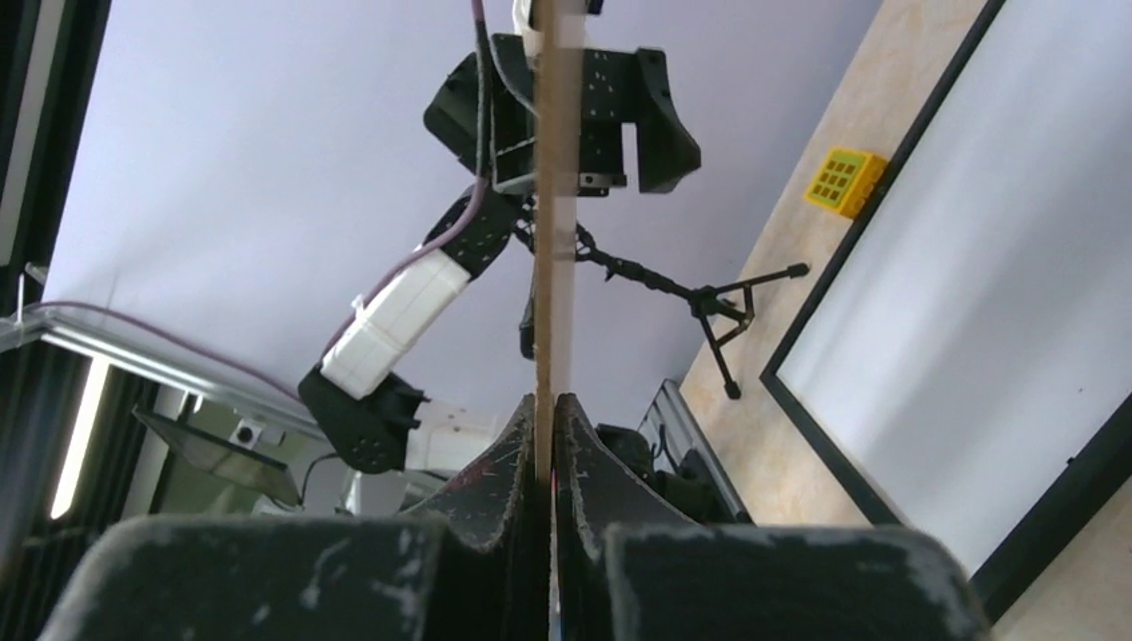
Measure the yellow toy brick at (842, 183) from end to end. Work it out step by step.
True size ≈ 6.4 cm
Endpoints: (828, 208), (862, 151)
Apparent size = √((862 − 828)² + (208 − 151)²) = 66 px
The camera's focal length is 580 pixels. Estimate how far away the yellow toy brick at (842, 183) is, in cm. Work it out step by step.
Distance = focal length × true size / apparent size = 580 × 6.4 / 66 = 56.2 cm
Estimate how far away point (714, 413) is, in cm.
73.6
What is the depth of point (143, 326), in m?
0.904
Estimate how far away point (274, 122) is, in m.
0.814
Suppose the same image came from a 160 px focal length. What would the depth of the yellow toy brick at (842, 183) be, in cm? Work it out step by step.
Distance = focal length × true size / apparent size = 160 × 6.4 / 66 = 15.5 cm
